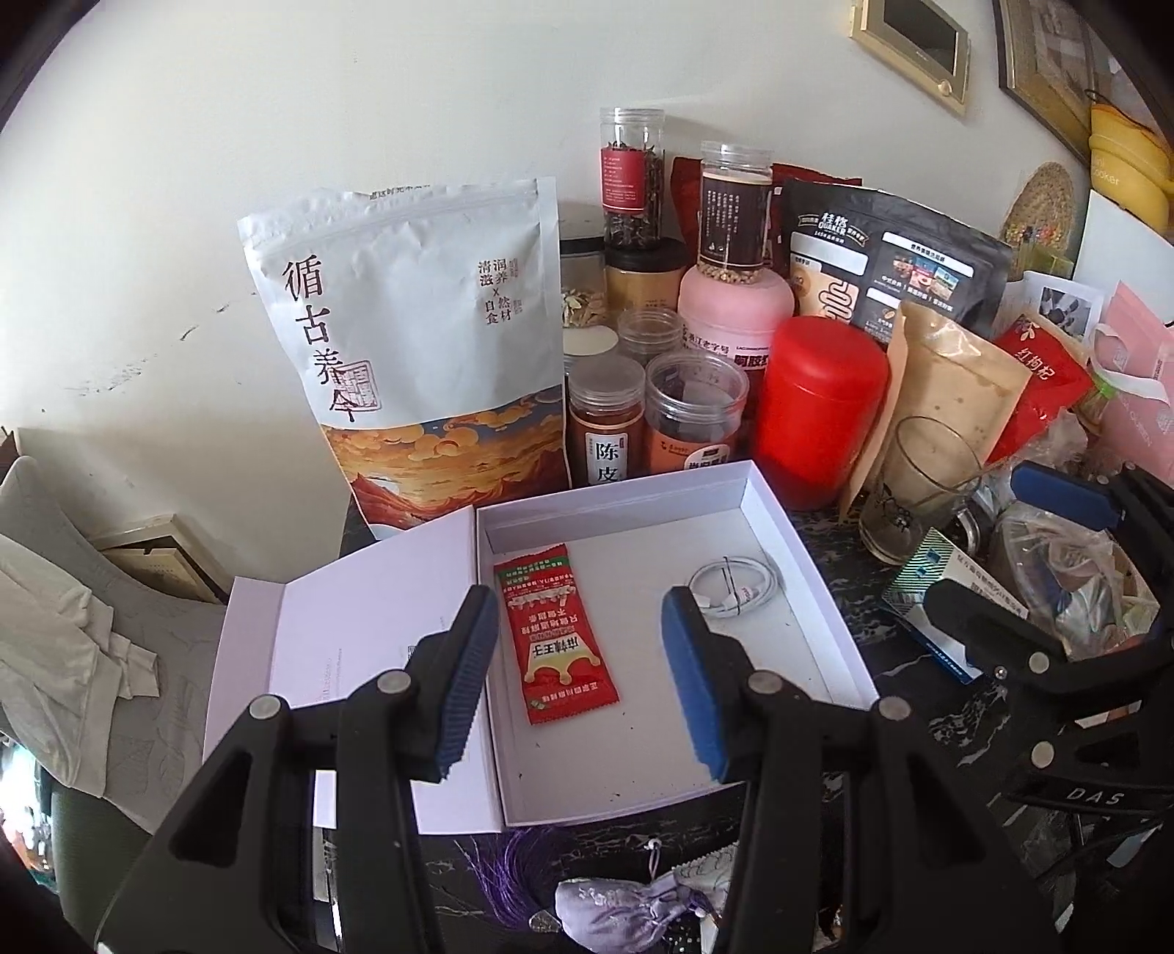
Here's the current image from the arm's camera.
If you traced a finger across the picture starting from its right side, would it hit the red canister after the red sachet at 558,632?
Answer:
No
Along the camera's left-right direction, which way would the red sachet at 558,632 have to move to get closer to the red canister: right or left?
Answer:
Right
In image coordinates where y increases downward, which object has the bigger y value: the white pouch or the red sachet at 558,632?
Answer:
The red sachet
